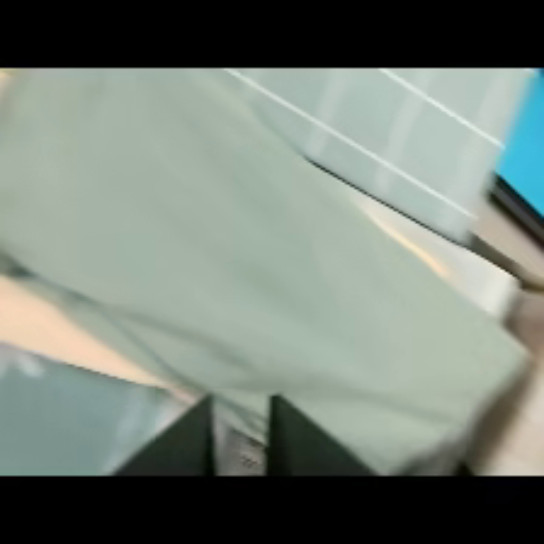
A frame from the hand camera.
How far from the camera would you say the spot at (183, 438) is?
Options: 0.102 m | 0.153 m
0.153 m
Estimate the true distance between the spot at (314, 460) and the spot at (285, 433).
0.021 m
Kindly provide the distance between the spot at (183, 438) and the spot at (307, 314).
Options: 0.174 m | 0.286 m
0.286 m
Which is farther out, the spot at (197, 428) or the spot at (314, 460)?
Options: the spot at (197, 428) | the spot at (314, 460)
the spot at (197, 428)
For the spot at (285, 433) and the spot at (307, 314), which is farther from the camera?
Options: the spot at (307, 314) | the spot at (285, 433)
the spot at (307, 314)
